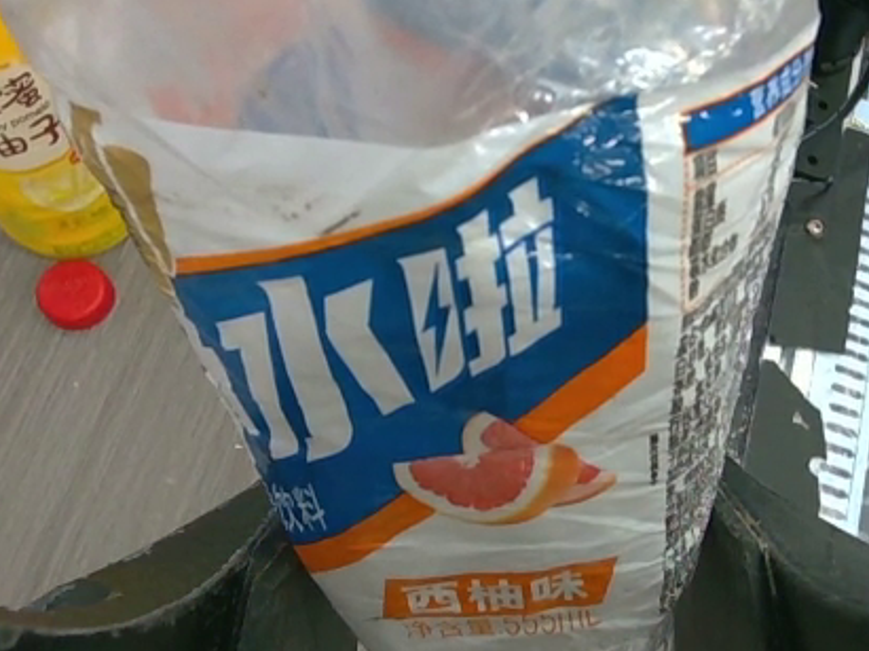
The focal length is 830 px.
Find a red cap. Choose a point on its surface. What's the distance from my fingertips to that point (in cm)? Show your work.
Where the fingertips would meet: at (514, 436), depth ~ 14.9 cm
Red cap: at (77, 296), depth ~ 37.3 cm
Forward = object depth - fingertip depth = 37.3 - 14.9 = 22.4 cm
Right of the fingertips ~ -20.3 cm
Down from the fingertips ~ -3.5 cm
Distance = sqrt(forward**2 + right**2 + down**2) = sqrt(22.4**2 + (-20.3)**2 + (-3.5)**2) = 30.4 cm
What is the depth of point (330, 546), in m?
0.089
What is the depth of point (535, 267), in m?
0.063
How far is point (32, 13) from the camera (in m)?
0.061
